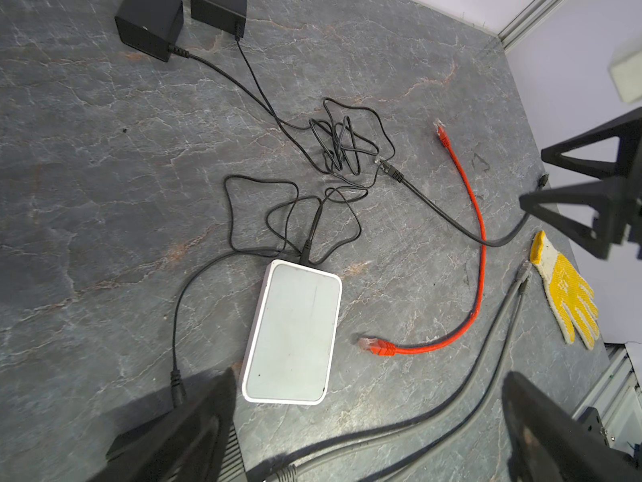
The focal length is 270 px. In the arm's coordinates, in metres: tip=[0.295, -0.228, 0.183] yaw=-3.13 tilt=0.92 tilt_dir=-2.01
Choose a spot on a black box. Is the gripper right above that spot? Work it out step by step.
Black box: at (226, 18)
Where the gripper would land: (264, 363)
Gap right in the picture ≈ -0.071 m
Gap up in the picture ≈ 0.301 m
Picture right, in the arm's axes = (cos(yaw), sin(yaw)) = (cos(-3.13), sin(-3.13)) = (-1.000, -0.012)
Picture up, in the arm's axes = (-sin(yaw), cos(yaw)) = (0.012, -1.000)
Move = gap right · picture right + gap up · picture up = -0.071 · (-1.000, -0.012) + 0.301 · (0.012, -1.000) = (0.075, -0.300) m
Goal = tip + move = (0.295, -0.228) + (0.075, -0.300) = (0.370, -0.528) m
Distance to move = √(0.075² + (-0.300)²) = 0.309 m
Lined up (within 0.02 m)? 0.309 ≥ 0.02, so no
